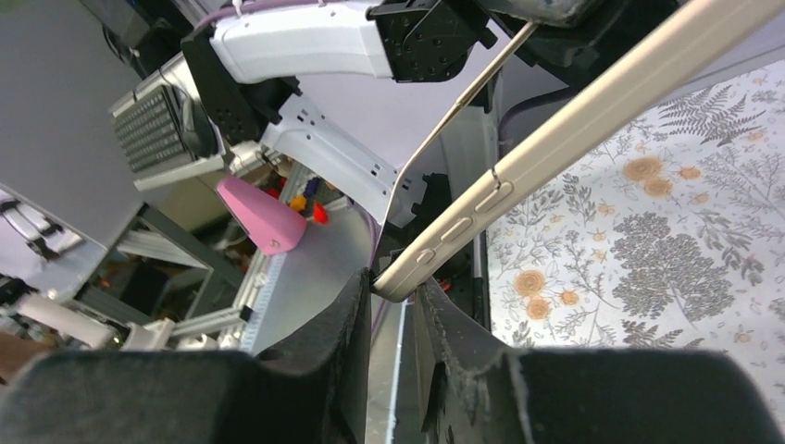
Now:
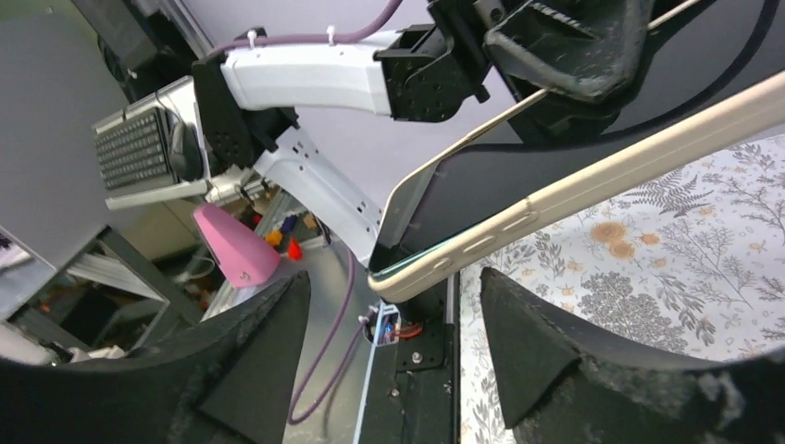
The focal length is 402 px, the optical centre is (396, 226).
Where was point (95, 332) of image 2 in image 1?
[152, 301]
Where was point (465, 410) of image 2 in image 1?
hidden
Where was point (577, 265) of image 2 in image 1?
[608, 207]
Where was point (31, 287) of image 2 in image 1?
[88, 266]
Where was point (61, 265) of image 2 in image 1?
[110, 244]
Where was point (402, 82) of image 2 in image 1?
[400, 42]
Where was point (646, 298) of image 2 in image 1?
[685, 238]
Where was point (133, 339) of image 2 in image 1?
[187, 304]
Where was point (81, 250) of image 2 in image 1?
[126, 228]
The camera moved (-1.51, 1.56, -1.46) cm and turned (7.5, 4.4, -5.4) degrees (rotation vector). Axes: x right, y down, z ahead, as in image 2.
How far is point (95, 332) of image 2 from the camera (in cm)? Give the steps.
Same point in image 1: (152, 301)
Lens distortion: small
Corrected for the turn = (152, 301) rotated by (-7.5, -4.4, 5.4) degrees = (90, 335)
Parallax in x = 90 - 95 = -5 px, too small to triangulate
Depth by eye: about 212.3 cm
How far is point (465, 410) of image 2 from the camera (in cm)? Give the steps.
Same point in image 1: hidden, so can't triangulate
Depth by eye: about 47.2 cm
